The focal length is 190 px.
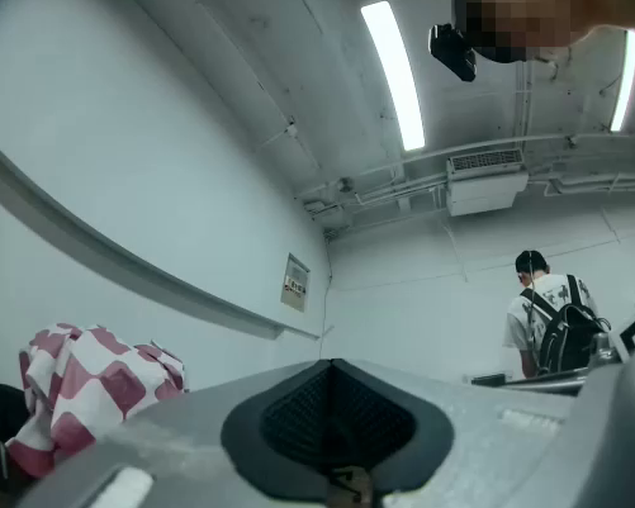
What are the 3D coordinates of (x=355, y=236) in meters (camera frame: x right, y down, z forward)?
(0.564, -0.265, 2.799)

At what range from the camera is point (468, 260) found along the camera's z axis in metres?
1.861

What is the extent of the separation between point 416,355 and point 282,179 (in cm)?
242.1

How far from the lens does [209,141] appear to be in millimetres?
1290

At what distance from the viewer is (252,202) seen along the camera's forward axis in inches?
64.43

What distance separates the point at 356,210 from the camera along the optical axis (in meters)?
2.533

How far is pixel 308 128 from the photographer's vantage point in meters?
1.838

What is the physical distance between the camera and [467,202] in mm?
1810

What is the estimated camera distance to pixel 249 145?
5.604 ft

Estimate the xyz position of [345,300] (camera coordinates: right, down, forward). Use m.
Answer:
(0.354, 0.599, 2.372)

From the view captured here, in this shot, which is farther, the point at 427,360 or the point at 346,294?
the point at 346,294

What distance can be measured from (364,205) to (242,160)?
1560 millimetres

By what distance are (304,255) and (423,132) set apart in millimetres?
1730

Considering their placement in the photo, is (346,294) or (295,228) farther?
(346,294)

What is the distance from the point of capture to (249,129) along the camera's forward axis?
171.3 cm

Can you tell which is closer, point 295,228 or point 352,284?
point 295,228

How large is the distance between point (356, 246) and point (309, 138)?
60.50 inches

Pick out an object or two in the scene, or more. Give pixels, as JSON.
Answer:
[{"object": "backpack", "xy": [554, 319]}]
